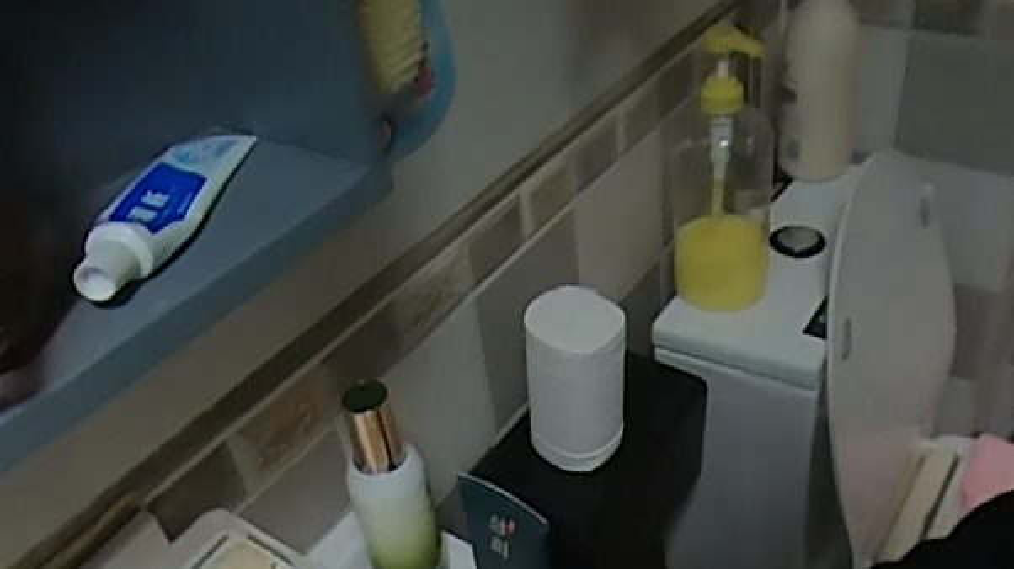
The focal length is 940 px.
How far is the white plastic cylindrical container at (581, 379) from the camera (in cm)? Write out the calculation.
Opposite edges: (574, 285), (574, 472)
Physical span ~ 14.5 cm
Span in the image = 472 - 285 = 187 px
Depth = focal length * physical span / span in the image = 940 * 14.5 / 187 = 72.9 cm
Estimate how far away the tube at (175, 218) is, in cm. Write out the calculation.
Opposite edges: (78, 294), (240, 133)
Physical span ~ 9.1 cm
Span in the image = sqrt((240 - 78)**2 + (294 - 133)**2) = 228 px
Depth = focal length * physical span / span in the image = 940 * 9.1 / 228 = 37.5 cm
